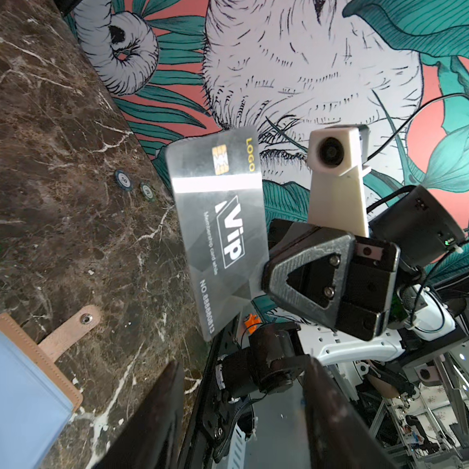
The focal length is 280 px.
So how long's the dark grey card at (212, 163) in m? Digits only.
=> 0.085
